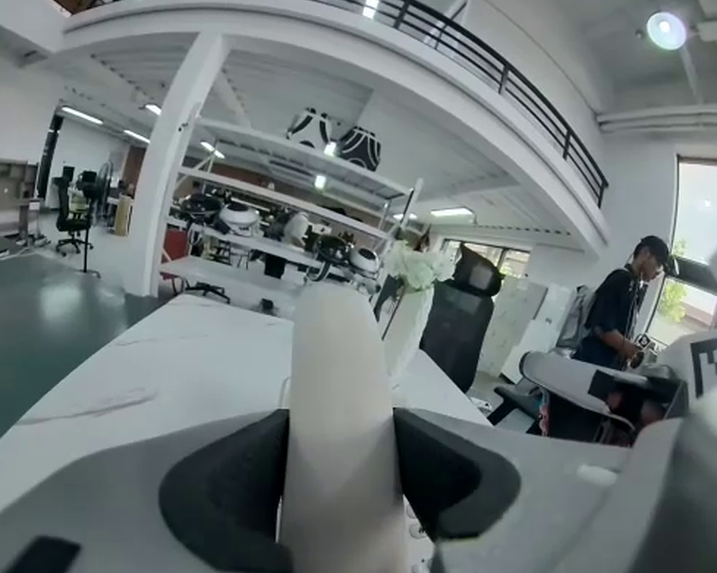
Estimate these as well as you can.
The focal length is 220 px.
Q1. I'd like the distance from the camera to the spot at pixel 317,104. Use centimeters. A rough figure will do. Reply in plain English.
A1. The camera sees the spot at pixel 317,104 at a depth of 236 centimeters.

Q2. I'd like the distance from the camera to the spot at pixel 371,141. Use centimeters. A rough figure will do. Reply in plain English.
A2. The camera sees the spot at pixel 371,141 at a depth of 167 centimeters.

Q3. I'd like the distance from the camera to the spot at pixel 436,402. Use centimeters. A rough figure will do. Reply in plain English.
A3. The camera sees the spot at pixel 436,402 at a depth of 40 centimeters.

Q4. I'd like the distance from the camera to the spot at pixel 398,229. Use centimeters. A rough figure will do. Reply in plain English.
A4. The camera sees the spot at pixel 398,229 at a depth of 181 centimeters.

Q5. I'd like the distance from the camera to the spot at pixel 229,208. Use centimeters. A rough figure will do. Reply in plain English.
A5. The camera sees the spot at pixel 229,208 at a depth of 153 centimeters.

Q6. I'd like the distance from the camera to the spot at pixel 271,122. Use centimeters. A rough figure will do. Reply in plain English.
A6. The camera sees the spot at pixel 271,122 at a depth of 307 centimeters.

